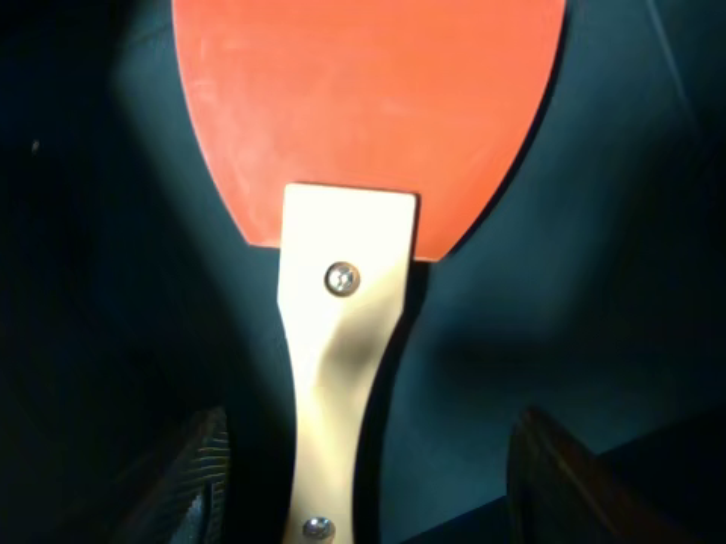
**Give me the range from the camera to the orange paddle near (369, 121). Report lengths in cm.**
Roughly 10.4 cm

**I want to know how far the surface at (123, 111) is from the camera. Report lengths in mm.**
Roughly 135 mm

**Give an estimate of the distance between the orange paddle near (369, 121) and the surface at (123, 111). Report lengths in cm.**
Roughly 7.7 cm

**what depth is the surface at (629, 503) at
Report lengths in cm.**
Roughly 6.5 cm

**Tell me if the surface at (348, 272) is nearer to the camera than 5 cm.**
No

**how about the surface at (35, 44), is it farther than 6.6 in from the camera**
No

